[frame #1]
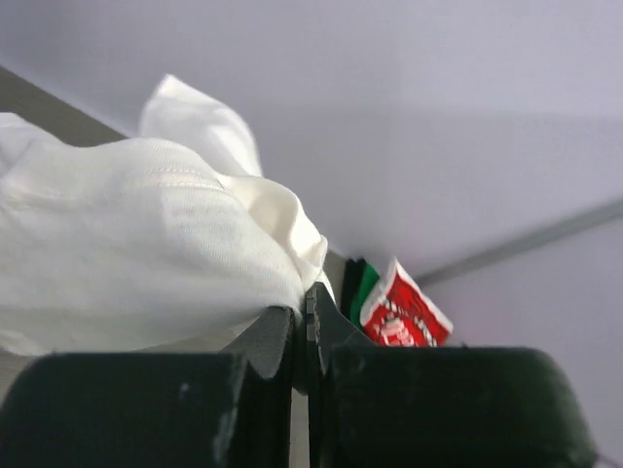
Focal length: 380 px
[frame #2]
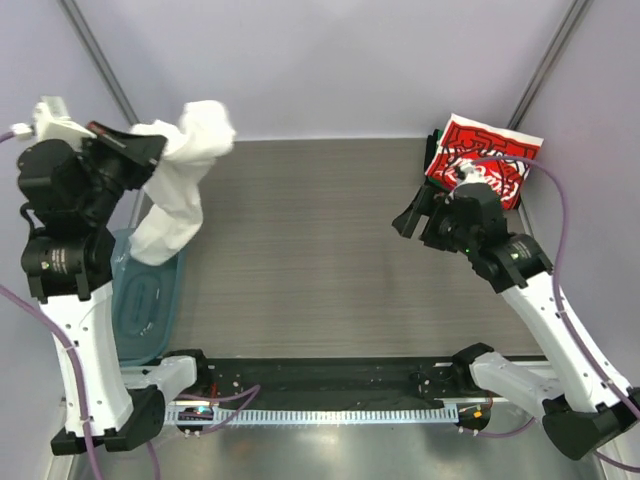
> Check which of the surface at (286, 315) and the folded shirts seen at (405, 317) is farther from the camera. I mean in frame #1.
The folded shirts seen at (405, 317).
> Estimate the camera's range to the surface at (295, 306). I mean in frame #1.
121 millimeters.
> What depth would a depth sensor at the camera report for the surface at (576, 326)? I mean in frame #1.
826 millimeters.
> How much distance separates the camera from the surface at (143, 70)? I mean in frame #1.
615 millimeters.
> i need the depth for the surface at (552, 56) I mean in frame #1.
585 millimeters.
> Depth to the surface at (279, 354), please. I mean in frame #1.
74 millimeters.
